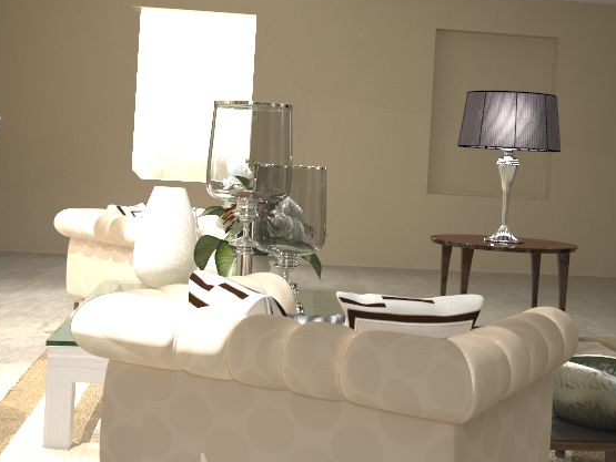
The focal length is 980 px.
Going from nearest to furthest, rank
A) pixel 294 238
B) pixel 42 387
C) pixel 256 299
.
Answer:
pixel 256 299
pixel 294 238
pixel 42 387

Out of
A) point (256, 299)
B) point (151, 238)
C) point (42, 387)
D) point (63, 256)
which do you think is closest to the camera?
point (256, 299)

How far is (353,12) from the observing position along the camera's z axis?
7.71m

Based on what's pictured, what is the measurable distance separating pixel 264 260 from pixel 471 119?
4.48ft

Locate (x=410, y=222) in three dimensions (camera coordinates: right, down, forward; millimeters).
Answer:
(821, -73, 7887)

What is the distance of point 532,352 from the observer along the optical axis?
1829 millimetres

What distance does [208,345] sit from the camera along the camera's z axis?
5.92ft

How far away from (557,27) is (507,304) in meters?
2.85

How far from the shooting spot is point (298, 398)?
1777 millimetres

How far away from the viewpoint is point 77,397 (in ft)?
10.9

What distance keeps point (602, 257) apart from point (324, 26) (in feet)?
9.73

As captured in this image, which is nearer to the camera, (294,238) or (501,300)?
(294,238)

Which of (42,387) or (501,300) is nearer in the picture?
(42,387)

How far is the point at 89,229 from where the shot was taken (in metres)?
4.32

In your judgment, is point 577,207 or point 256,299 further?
point 577,207

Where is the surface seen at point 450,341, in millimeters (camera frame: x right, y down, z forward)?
(235, 182, 1629)

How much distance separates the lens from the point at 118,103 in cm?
761

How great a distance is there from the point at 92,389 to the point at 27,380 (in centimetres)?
26

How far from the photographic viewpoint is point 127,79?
760cm

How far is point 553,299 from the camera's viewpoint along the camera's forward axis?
6454 mm

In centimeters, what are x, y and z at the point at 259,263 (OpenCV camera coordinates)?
(-17, 11, 356)

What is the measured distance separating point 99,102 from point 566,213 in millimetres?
3846

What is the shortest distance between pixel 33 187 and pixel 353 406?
20.7 ft
